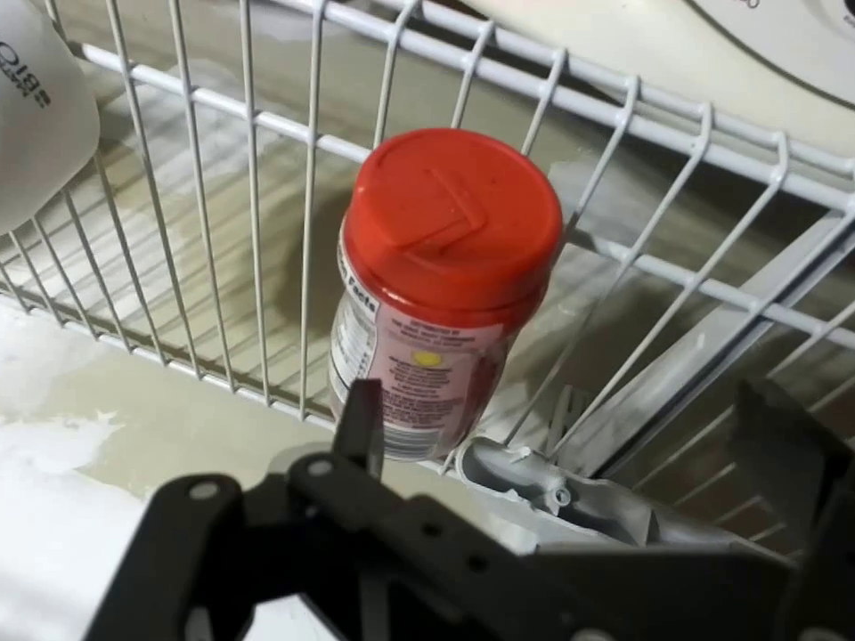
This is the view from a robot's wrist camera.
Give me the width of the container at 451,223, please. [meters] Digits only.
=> 0.060
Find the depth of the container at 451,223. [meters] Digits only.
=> 0.189
